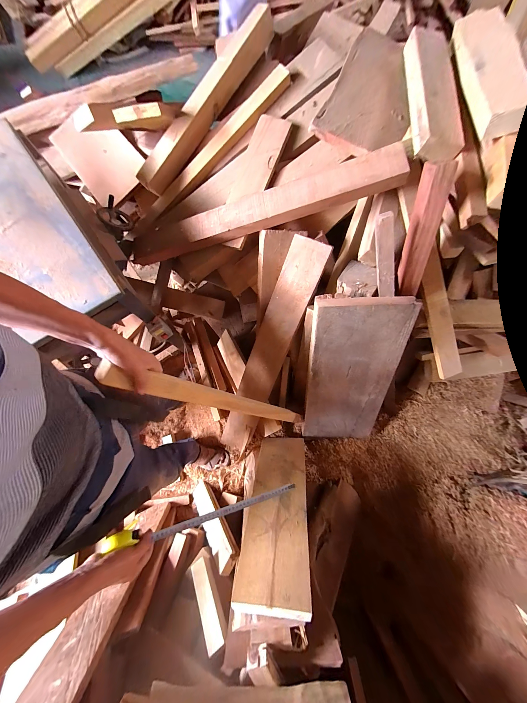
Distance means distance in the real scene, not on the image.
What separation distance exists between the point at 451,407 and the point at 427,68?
1.297 meters

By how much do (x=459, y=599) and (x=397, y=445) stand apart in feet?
1.753

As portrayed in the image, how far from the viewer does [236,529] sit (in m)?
0.866

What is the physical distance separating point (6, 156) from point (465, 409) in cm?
204.9

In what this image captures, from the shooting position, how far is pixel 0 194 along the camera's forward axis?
2.296 feet

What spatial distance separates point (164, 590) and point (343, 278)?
1259 mm

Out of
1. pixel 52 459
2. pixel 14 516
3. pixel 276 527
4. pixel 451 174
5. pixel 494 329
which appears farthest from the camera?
pixel 494 329

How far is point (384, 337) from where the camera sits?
78.7cm

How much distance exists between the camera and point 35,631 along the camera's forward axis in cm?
33.7

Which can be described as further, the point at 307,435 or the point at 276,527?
the point at 307,435

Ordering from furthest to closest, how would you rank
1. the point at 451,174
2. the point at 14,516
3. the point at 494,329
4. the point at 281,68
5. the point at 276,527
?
1. the point at 494,329
2. the point at 281,68
3. the point at 276,527
4. the point at 451,174
5. the point at 14,516

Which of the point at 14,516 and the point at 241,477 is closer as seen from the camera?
the point at 14,516

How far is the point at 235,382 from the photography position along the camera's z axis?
4.024 feet

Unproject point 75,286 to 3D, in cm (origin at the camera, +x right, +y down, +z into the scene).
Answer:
(-51.8, -17.8, 63.9)

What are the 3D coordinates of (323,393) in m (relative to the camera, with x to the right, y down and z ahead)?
(0.248, 0.175, 0.956)

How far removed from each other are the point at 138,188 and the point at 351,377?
1296mm

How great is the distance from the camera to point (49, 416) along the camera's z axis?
0.959ft

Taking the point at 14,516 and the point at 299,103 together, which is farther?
the point at 299,103

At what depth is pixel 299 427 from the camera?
1.180m

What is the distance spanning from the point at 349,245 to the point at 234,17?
1612 mm

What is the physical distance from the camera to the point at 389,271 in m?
0.717

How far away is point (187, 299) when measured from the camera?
1200 millimetres

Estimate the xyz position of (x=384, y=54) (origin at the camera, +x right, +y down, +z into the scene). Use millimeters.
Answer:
(432, -1063, 831)
